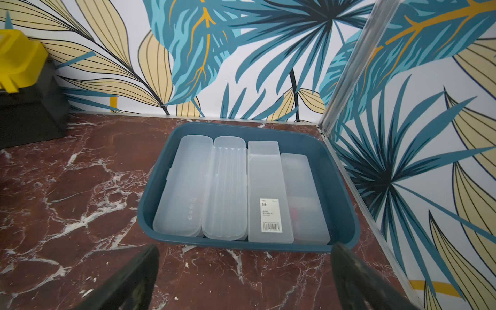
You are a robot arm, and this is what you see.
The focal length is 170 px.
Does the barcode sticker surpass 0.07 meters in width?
no
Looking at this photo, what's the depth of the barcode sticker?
0.291 meters
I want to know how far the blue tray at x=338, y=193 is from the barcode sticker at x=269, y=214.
0.147 meters
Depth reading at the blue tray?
0.335 meters
